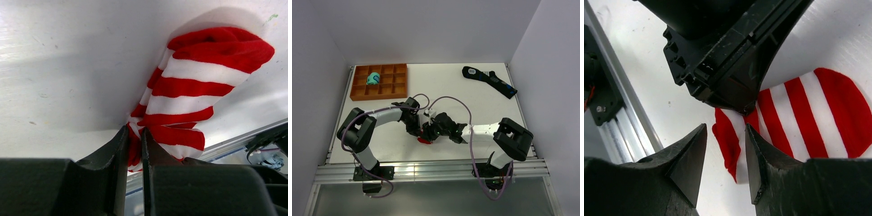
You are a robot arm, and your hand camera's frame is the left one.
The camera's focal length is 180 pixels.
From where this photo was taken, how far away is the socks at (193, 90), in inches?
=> 5.2
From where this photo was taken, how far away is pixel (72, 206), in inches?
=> 1.6
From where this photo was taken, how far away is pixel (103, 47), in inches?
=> 3.5
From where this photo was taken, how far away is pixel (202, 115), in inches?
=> 6.4
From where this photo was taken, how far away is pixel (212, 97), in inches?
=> 5.9
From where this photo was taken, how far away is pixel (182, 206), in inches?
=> 1.2
